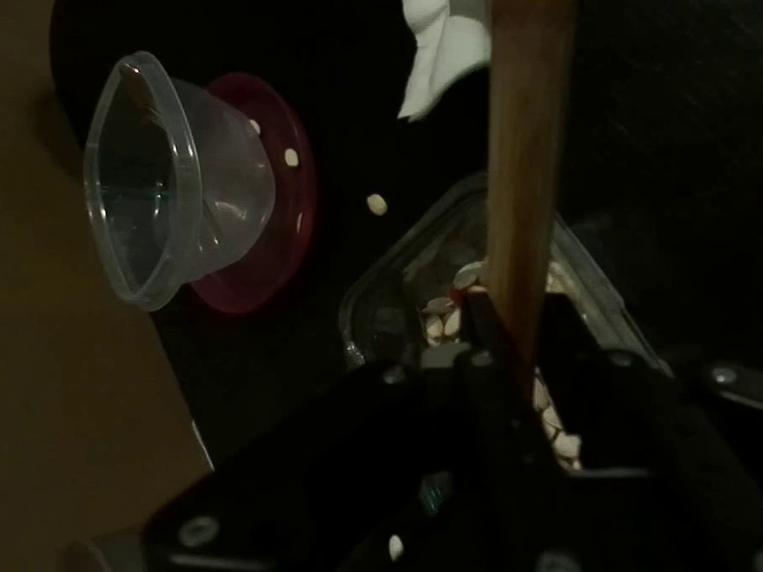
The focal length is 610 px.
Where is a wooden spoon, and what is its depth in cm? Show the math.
Pixel: (524, 162)
Endpoints: (488, 167), (559, 170)
Size in pixels = √((559 - 488)² + (170 - 167)²) = 71 px
Physical size ≈ 1.5 cm
Distance = focal length × physical size / size in pixels = 610 × 1.5 / 71 = 12.9 cm
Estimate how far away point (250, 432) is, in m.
0.514
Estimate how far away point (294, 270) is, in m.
0.447
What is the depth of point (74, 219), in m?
0.646
